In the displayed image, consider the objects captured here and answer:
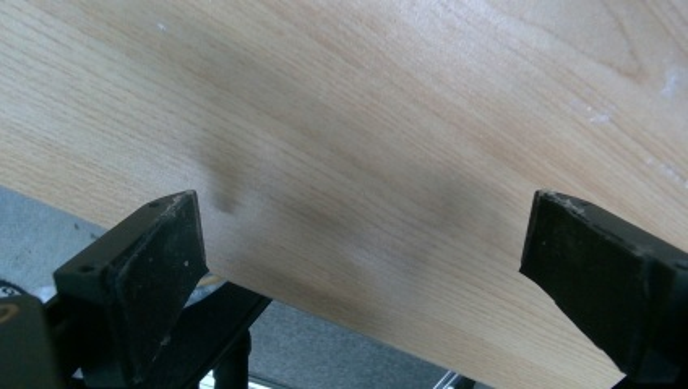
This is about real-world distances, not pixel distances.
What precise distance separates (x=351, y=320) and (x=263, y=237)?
0.05 meters

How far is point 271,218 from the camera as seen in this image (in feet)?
0.37

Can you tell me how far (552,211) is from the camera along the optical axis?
0.265 ft

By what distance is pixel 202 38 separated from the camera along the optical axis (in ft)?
0.30

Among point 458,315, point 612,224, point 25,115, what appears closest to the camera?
point 612,224

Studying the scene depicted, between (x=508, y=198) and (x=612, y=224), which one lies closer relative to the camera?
(x=612, y=224)

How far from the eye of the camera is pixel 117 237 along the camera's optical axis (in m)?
0.07

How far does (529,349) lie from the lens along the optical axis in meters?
0.15

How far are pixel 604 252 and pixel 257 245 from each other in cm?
9.4

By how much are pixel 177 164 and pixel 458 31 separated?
0.09 metres

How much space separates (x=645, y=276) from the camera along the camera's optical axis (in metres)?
0.06

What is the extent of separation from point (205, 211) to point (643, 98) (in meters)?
0.14

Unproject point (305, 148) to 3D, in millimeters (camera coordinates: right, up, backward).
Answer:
(-11, 14, -105)

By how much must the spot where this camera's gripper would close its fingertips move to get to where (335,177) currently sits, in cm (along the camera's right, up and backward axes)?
(-1.1, 1.2, 0.3)

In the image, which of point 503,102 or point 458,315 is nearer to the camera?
point 503,102

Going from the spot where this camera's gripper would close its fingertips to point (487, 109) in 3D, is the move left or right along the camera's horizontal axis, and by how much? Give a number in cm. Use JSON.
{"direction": "right", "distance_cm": 3.4}

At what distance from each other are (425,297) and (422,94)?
2.91 inches

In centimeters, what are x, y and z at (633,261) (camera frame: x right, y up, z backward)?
(5.1, -1.2, -6.2)

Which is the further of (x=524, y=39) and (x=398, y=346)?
(x=398, y=346)

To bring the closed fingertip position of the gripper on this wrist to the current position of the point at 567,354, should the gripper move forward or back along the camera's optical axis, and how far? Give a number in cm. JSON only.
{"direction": "forward", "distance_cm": 3.8}

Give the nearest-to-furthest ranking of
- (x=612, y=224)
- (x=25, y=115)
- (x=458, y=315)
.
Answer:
(x=612, y=224), (x=25, y=115), (x=458, y=315)

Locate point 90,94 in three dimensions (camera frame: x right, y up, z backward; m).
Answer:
(-0.069, 0.027, -0.095)

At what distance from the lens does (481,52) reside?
99 mm

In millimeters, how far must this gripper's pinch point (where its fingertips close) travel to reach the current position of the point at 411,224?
16

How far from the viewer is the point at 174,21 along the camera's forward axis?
0.09 m

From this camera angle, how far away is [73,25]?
0.290 ft
